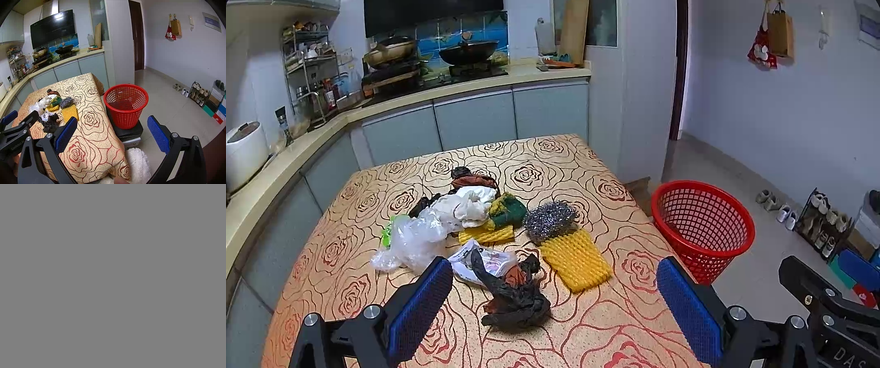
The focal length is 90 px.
- Tell me how far into the scene the red basket seen at (x=126, y=105) sits, measured from the camera.
Options: 527 mm | 248 mm
- 527 mm
- What is the depth separation between point (x=62, y=31) and point (x=168, y=75), the farther of the two?
Options: 183 mm | 683 mm | 354 mm | 95 mm
- 683 mm
- Can you tell if point (x=86, y=152) is closer to the camera than point (x=135, y=113)?
Options: No | Yes
- Yes
